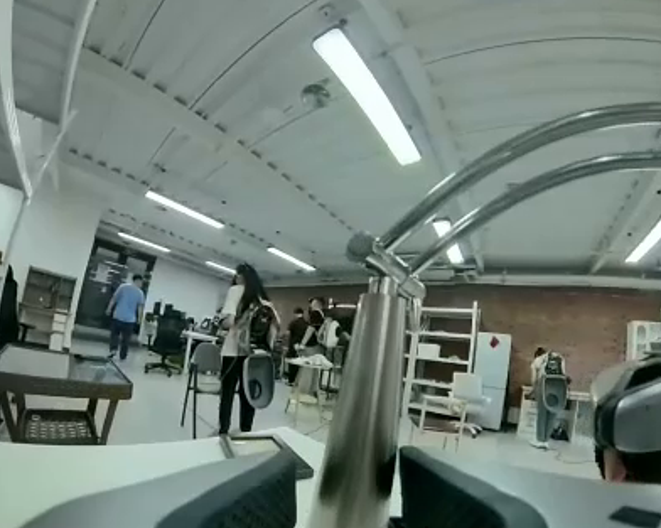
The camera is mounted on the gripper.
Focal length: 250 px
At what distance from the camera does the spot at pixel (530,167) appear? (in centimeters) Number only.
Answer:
207.6
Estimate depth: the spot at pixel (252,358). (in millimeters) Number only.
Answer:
1786
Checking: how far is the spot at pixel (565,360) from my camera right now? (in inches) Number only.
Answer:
115.1
